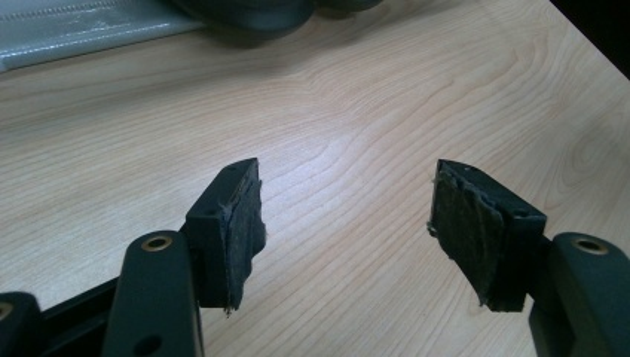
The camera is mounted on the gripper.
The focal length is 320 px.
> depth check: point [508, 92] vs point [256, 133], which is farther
Probably point [508, 92].
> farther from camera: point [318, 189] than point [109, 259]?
Yes
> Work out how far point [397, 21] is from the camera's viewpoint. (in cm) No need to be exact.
That's 30 cm.
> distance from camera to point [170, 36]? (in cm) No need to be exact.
I'd estimate 20 cm.
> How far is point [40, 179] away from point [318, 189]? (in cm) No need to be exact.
Estimated: 13 cm.
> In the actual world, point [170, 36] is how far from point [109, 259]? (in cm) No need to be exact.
Just about 14 cm.
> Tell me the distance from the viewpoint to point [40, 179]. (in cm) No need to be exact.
About 14 cm.
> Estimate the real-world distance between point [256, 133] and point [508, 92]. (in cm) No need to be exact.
~26 cm
